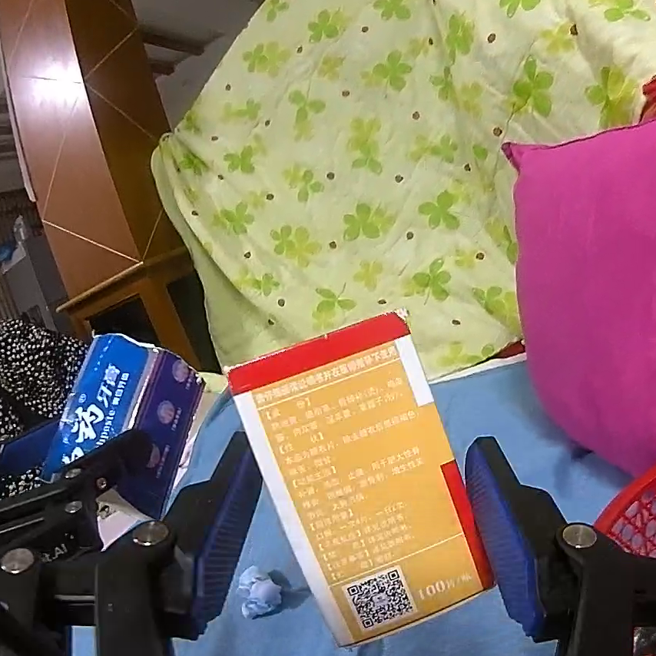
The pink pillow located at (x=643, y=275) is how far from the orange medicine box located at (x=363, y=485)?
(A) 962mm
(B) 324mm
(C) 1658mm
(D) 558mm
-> (B)
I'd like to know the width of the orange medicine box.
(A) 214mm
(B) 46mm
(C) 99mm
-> (B)
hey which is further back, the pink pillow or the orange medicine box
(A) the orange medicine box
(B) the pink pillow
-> (B)
